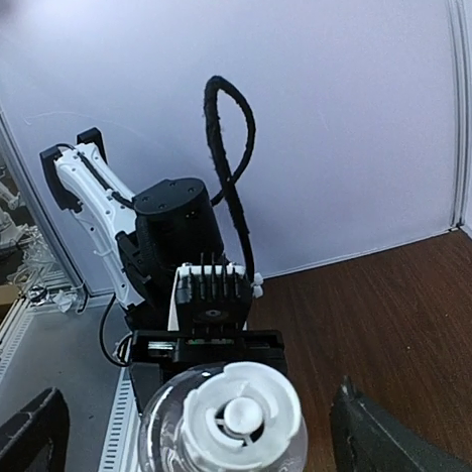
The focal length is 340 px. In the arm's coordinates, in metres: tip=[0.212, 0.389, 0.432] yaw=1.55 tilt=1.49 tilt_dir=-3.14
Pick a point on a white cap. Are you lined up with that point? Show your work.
White cap: at (242, 417)
Spot straight below the gripper: (200, 411)
Gap right in the image ≈ 0.013 m
Gap up in the image ≈ -0.007 m
Image right, in the arm's axes = (cos(yaw), sin(yaw)) = (cos(1.55), sin(1.55)) = (0.021, 1.000)
Image up, in the arm's axes = (-sin(yaw), cos(yaw)) = (-1.000, 0.021)
Move = gap right · image right + gap up · image up = 0.013 · (0.021, 1.000) + (-0.007) · (-1.000, 0.021) = (0.007, 0.013) m
New position = tip + move = (0.212, 0.389) + (0.007, 0.013) = (0.219, 0.402) m
Length of the move = √(0.007² + 0.013²) = 0.015 m
Lined up (within 0.02 m)? 0.015 < 0.02, so yes
